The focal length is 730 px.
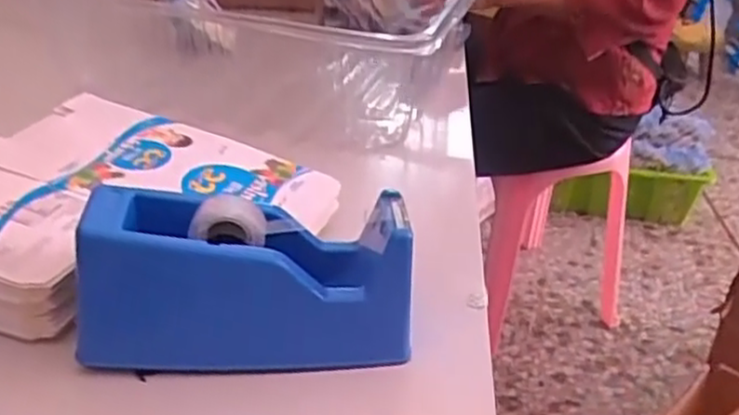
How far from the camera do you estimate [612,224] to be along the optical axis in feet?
4.978

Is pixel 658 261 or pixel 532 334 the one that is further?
pixel 658 261

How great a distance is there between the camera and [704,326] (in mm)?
1556

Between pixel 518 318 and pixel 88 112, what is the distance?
110.8 cm

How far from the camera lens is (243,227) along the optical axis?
446 millimetres

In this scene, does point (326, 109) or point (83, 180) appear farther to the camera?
point (326, 109)

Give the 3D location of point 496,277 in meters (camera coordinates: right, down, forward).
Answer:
(0.260, 0.144, 1.491)

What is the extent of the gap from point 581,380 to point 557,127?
20.69 inches

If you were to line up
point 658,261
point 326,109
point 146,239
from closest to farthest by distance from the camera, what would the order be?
point 146,239 → point 326,109 → point 658,261

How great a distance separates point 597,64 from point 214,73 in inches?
22.43

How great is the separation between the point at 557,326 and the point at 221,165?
110.6cm

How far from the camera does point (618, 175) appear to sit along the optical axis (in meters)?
1.363

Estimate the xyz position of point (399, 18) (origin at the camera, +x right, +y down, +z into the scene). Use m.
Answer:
(0.043, -0.267, 1.028)

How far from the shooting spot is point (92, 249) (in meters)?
0.407

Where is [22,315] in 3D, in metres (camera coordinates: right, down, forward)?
(-0.215, 0.067, 0.452)

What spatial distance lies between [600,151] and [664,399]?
488 mm

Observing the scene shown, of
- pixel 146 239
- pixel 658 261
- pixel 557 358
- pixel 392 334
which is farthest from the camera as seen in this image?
pixel 658 261

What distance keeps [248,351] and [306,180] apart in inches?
7.61

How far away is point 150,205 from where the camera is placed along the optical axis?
1.452 feet

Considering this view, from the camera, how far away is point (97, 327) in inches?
16.85

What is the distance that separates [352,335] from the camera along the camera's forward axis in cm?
45.4

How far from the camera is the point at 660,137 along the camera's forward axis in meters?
1.930

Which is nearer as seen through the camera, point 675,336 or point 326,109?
point 326,109
